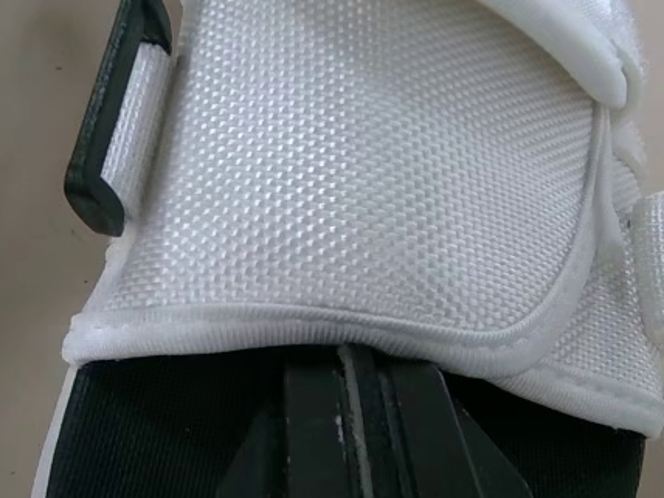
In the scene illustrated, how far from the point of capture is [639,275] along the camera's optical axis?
112 mm

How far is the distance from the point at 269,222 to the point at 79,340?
0.031m

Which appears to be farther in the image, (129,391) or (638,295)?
(638,295)

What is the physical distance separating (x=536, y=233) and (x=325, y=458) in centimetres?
5.4

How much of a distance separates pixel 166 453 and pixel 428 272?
0.147ft

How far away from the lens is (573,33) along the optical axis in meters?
0.102

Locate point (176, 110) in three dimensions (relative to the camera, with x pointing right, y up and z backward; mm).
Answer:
(-24, 21, -93)

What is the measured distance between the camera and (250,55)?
93 mm

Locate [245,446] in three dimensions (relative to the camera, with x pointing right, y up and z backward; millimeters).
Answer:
(-10, -23, -68)

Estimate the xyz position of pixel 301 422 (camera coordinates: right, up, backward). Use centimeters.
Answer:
(-0.3, -1.9, -6.4)

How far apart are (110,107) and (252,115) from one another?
0.78 inches

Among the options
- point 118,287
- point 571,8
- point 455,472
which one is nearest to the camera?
point 455,472

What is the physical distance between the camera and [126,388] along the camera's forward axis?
0.085 metres

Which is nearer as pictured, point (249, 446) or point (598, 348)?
point (249, 446)

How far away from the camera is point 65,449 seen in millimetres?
81

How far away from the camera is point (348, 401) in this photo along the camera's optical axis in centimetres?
6.7

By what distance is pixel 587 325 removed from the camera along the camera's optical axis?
101mm

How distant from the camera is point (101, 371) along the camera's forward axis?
86 millimetres

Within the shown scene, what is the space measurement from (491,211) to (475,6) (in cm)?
3.4

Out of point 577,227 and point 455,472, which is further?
point 577,227

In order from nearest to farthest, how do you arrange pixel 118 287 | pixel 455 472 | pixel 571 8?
pixel 455 472 → pixel 118 287 → pixel 571 8

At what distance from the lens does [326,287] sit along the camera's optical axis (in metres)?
0.076

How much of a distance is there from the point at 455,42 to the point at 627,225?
0.047 meters
